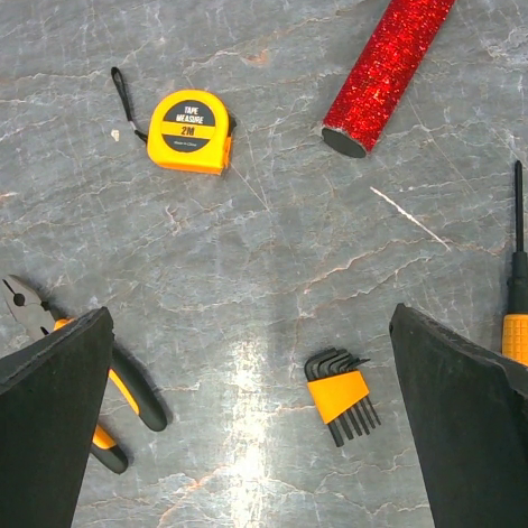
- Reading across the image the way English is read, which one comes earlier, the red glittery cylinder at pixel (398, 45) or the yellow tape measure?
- the yellow tape measure
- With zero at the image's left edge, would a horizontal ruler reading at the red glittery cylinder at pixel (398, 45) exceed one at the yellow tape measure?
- yes
